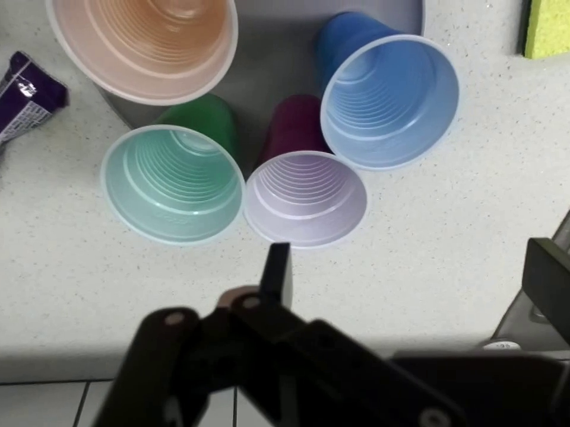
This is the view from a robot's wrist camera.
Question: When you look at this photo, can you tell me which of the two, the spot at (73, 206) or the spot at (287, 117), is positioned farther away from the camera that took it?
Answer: spot at (73, 206)

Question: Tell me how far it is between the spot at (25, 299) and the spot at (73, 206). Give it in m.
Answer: 0.160

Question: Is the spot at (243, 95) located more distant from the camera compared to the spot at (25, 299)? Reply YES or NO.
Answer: NO

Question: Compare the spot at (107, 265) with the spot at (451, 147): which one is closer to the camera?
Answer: spot at (451, 147)

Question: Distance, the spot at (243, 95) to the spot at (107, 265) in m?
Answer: 0.259

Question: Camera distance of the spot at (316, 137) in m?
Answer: 0.304

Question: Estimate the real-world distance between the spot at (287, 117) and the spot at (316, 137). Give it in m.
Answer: 0.049

